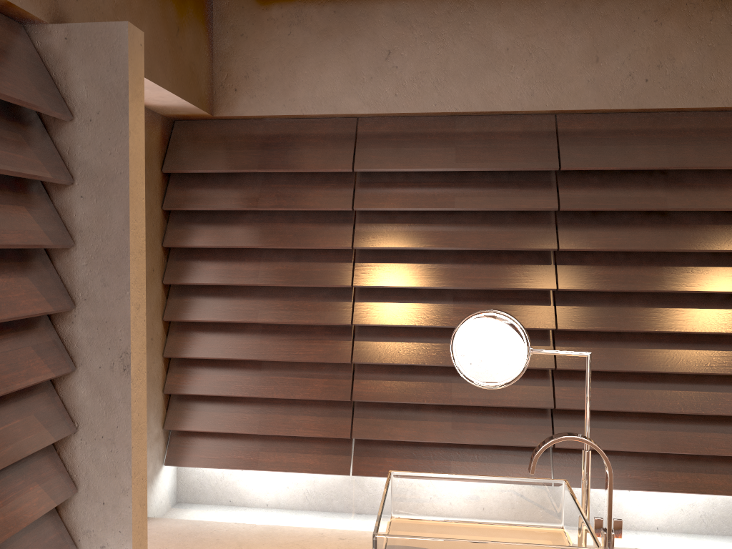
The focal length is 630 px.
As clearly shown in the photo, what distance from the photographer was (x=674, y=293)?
302cm

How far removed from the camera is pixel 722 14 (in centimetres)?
293

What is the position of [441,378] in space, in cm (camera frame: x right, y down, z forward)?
(37, 52, 315)

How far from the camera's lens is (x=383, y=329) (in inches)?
126

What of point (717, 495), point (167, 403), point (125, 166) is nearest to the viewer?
point (125, 166)

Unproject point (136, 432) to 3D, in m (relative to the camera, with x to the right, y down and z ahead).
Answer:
(-0.71, 0.49, 1.96)

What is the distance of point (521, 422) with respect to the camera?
10.2 feet

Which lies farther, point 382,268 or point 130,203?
point 382,268

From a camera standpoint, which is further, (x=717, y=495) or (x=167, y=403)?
(x=167, y=403)

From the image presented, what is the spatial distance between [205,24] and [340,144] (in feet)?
2.90

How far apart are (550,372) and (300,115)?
1.78 meters

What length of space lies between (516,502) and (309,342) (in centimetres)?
187

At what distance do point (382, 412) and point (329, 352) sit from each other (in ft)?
1.33

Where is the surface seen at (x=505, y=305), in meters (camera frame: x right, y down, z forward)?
(0.68, 0.15, 3.09)

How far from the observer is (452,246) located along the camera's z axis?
3.05 meters

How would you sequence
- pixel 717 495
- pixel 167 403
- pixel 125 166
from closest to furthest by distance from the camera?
pixel 125 166
pixel 717 495
pixel 167 403

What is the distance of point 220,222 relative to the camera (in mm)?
3259

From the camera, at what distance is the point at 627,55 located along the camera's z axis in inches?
118

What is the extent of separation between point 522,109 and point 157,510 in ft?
8.89

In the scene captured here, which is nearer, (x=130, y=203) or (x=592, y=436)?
(x=130, y=203)

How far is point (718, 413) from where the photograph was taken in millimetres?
2932

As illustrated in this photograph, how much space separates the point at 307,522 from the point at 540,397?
4.39 feet

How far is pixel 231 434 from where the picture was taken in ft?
10.9
